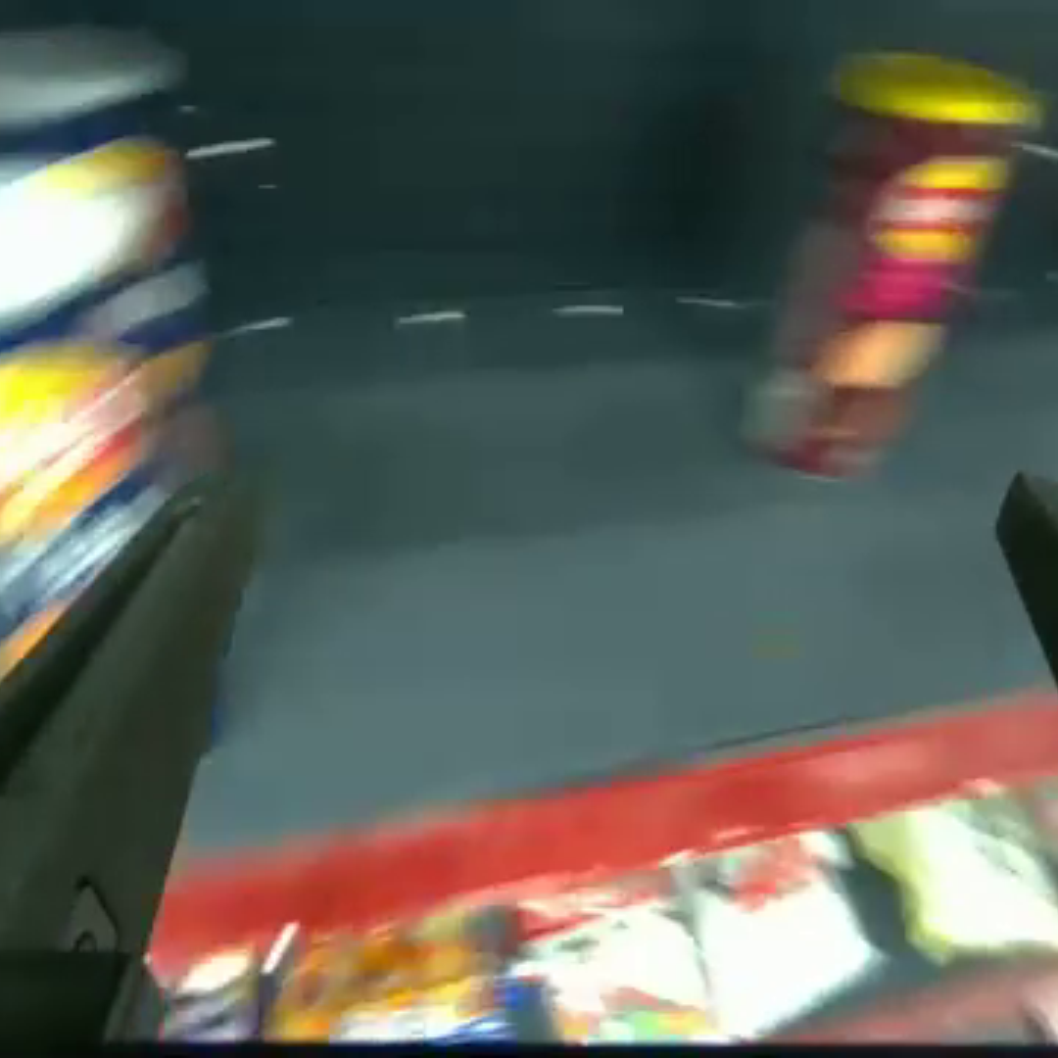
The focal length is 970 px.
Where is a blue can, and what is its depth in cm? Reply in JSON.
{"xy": [36, 383], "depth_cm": 23.4}
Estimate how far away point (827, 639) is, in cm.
44.5
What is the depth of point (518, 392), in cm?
57.1
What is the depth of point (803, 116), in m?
0.538
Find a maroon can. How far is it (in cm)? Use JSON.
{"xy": [889, 265], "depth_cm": 45.5}
